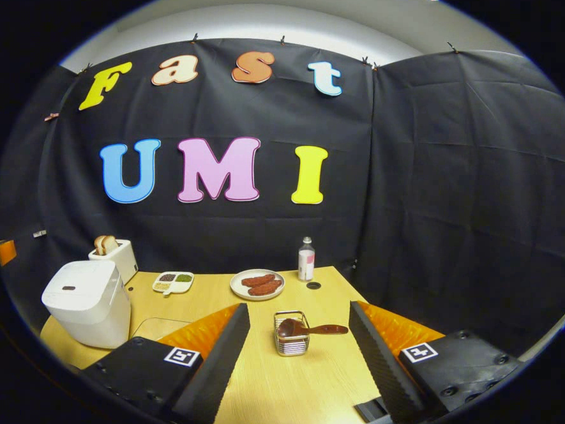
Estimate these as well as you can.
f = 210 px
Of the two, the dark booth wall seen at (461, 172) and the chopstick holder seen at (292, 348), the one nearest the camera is the chopstick holder.
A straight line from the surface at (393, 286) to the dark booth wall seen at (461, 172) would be 713 mm long.
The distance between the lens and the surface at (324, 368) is 314 mm.
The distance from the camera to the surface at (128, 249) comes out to 660 mm.
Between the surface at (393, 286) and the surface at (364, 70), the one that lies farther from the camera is the surface at (364, 70).
